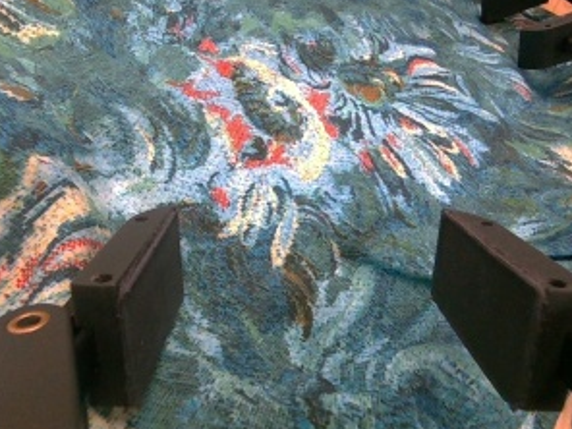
From this vantage point, how far off is the surface at (571, 14) (inches)? Number only.
Answer: 8.6
depth of the surface at (524, 373)
In inches, please. Number only.
Answer: 2.7
What's the camera depth reading for the surface at (526, 331) (inches)? Number only.
Answer: 2.7
